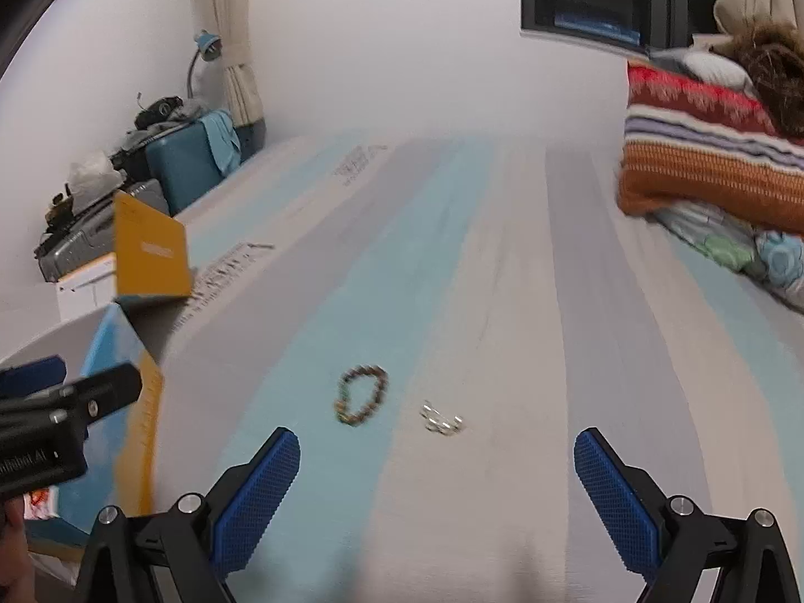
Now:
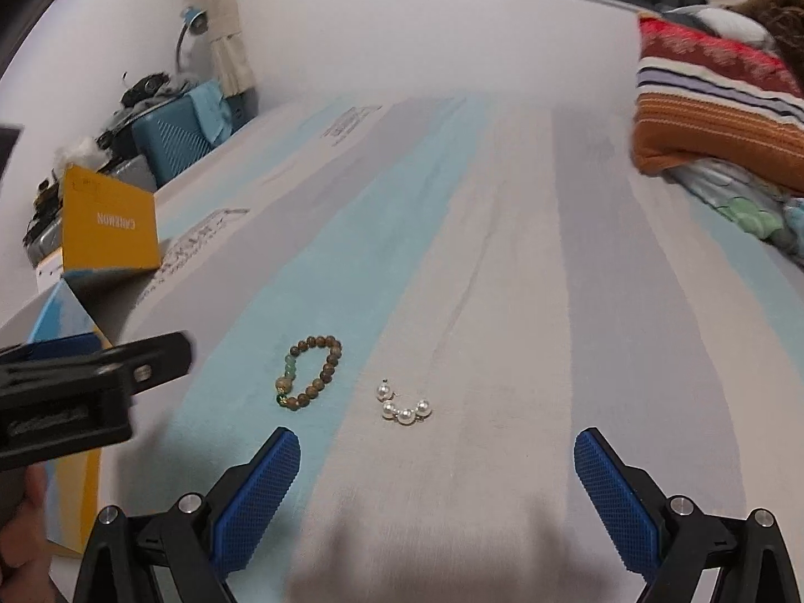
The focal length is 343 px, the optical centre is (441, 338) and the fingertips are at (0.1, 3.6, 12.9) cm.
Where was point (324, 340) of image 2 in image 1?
[371, 369]
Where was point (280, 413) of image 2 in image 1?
[341, 428]
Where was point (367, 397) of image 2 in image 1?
[412, 413]
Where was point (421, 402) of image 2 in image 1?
[457, 417]
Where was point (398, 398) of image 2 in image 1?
[438, 414]
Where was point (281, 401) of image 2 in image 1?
[341, 418]
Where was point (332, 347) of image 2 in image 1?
[379, 375]
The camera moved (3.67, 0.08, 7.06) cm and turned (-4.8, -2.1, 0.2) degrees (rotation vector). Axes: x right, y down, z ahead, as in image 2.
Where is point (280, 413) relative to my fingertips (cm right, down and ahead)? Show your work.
Match in image 1: (341, 428)
Lens distortion: too large to triangulate
Depth by eye ~ 22.0 cm
Right of the camera ~ -11.4 cm
Down from the camera ~ 5.3 cm
From the fingertips = (right, down, depth) - fingertips = (-11.4, 5.3, 22.0) - (0.1, 3.6, 12.9) = (-11.5, 1.7, 9.1) cm
Would closing now pinch that exact spot? no
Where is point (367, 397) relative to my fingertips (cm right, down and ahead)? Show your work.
Match in image 1: (412, 413)
Lens distortion: small
Without the rotation = (412, 413) rotated by (4.8, 2.1, -0.2) degrees = (425, 383)
Parallax in x = 425 - 367 = 58 px
Pixels from centre = 425 - 441 = -16 px
Depth = (focal length * move right - pixels from centre * move ahead) / parallax = (343 * 3.67 - (-16) * 7.06) / 58 = (1258.81 - (-112.96)) / 58 = 1371.77 / 58 = 23.7 cm
Right of the camera ~ -5.2 cm
Down from the camera ~ 4.2 cm
From the fingertips = (right, down, depth) - fingertips = (-5.2, 4.2, 23.7) - (0.1, 3.6, 12.9) = (-5.3, 0.6, 10.8) cm
Would closing now pinch that exact spot? no
